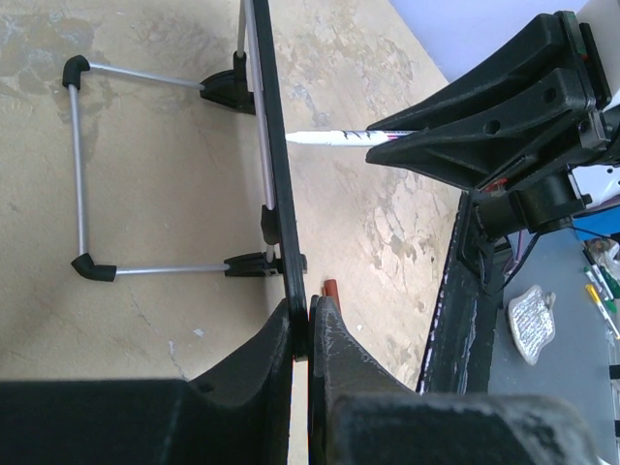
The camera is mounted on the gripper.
Input: distance from the surface at 112,156 to the surface at 604,275? [cm]
Output: 103.9 centimetres
Input: So how far away from us is the surface at 296,31 in this picture? [cm]
Output: 48.8 centimetres
Input: What's the camera depth reading for the surface at 604,275? [cm]
Output: 91.8 centimetres
Input: Depth check: which is nearer the camera, the surface at 61,334 or the surface at 211,277?
Output: The surface at 61,334
